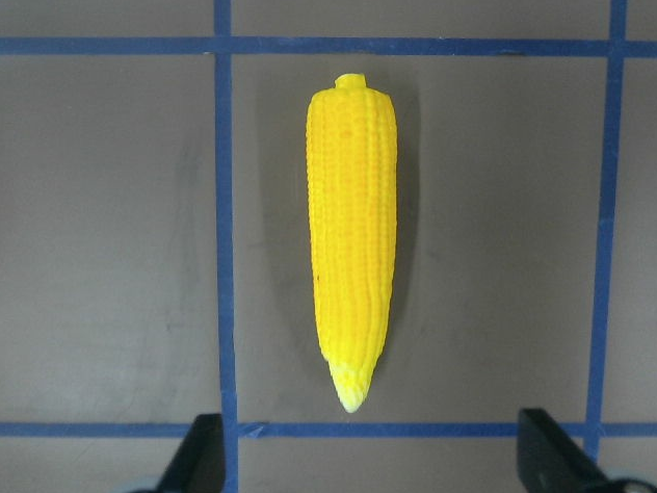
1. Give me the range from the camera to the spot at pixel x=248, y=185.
0.293 m
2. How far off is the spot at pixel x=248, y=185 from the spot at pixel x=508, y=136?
0.159 m
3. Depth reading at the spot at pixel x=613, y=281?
0.301 m
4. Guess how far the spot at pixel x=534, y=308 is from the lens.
0.302 m
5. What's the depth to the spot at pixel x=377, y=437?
0.312 m
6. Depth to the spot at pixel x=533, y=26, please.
0.282 m
